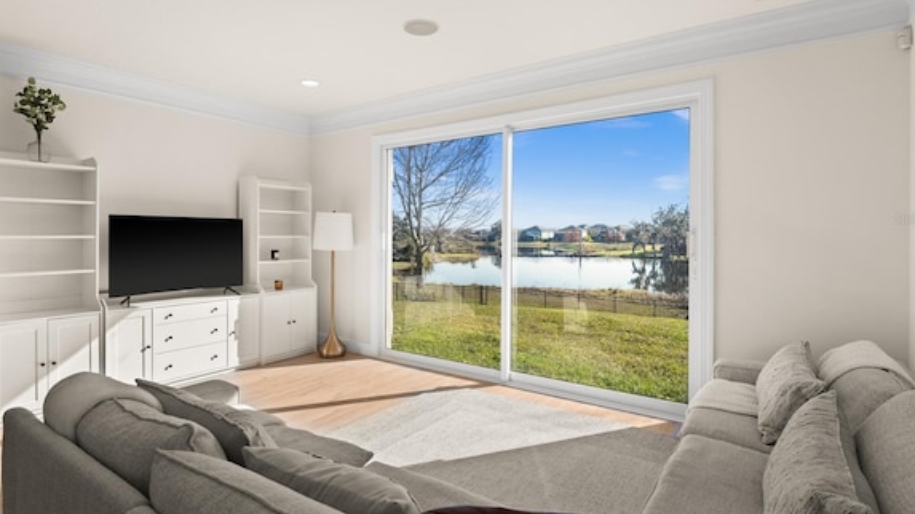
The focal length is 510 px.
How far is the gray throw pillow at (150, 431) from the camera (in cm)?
134.9
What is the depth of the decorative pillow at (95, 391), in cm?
162.8
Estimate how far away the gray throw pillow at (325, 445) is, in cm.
180.6
